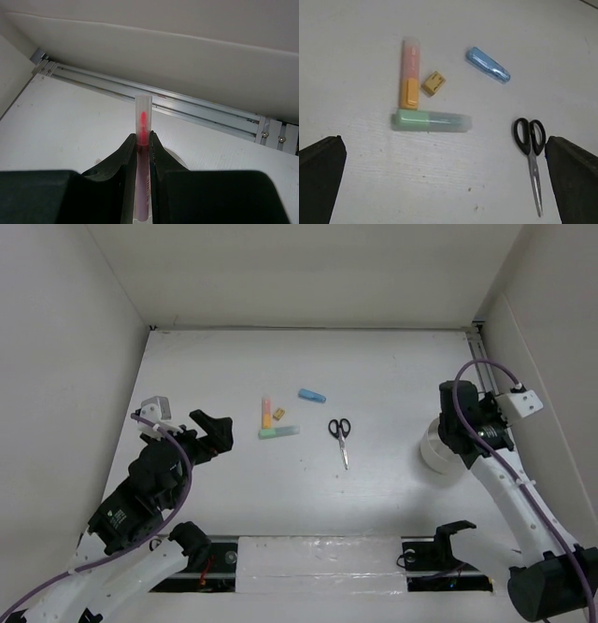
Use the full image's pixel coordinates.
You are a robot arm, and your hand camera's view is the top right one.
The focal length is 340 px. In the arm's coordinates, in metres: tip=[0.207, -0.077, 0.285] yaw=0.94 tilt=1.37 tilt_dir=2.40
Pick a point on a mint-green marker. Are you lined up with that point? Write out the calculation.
Mint-green marker: at (430, 121)
Where the gripper would land if lowered vertically: (334, 220)
Offset right in the image ≈ 0.104 m
Offset up in the image ≈ 0.135 m
Image right, in the arm's axes = (cos(yaw), sin(yaw)) = (cos(0.94), sin(0.94)) = (0.590, 0.808)
Image up, in the arm's axes = (-sin(yaw), cos(yaw)) = (-0.808, 0.590)
Move = offset right × image right + offset up × image up = 0.104 × (0.590, 0.808) + 0.135 × (-0.808, 0.590) = (-0.048, 0.164) m
New position = tip + move = (0.207, -0.077) + (-0.048, 0.164) = (0.159, 0.087) m
Length of the move = √((-0.048)² + 0.164²) = 0.171 m
Lined up (within 0.02 m)? 0.171 ≥ 0.02, so no
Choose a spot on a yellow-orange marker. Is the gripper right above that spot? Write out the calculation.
Yellow-orange marker: at (409, 84)
Where the gripper would land if lowered vertically: (334, 220)
Offset right in the image ≈ 0.070 m
Offset up in the image ≈ 0.184 m
Image right, in the arm's axes = (cos(yaw), sin(yaw)) = (cos(0.94), sin(0.94)) = (0.590, 0.808)
Image up, in the arm's axes = (-sin(yaw), cos(yaw)) = (-0.808, 0.590)
Move = offset right × image right + offset up × image up = 0.070 × (0.590, 0.808) + 0.184 × (-0.808, 0.590) = (-0.107, 0.165) m
New position = tip + move = (0.207, -0.077) + (-0.107, 0.165) = (0.100, 0.088) m
Length of the move = √((-0.107)² + 0.165²) = 0.197 m
Lined up (within 0.02 m)? 0.197 ≥ 0.02, so no
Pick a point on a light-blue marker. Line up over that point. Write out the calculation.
Light-blue marker: at (488, 65)
Where the gripper would land if lowered vertically: (334, 220)
Offset right in the image ≈ 0.203 m
Offset up in the image ≈ 0.257 m
Image right, in the arm's axes = (cos(yaw), sin(yaw)) = (cos(0.94), sin(0.94)) = (0.590, 0.808)
Image up, in the arm's axes = (-sin(yaw), cos(yaw)) = (-0.808, 0.590)
Move = offset right × image right + offset up × image up = 0.203 × (0.590, 0.808) + 0.257 × (-0.808, 0.590) = (-0.088, 0.316) m
New position = tip + move = (0.207, -0.077) + (-0.088, 0.316) = (0.119, 0.239) m
Length of the move = √((-0.088)² + 0.316²) = 0.328 m
Lined up to begin with (within 0.02 m)? 0.328 ≥ 0.02, so no
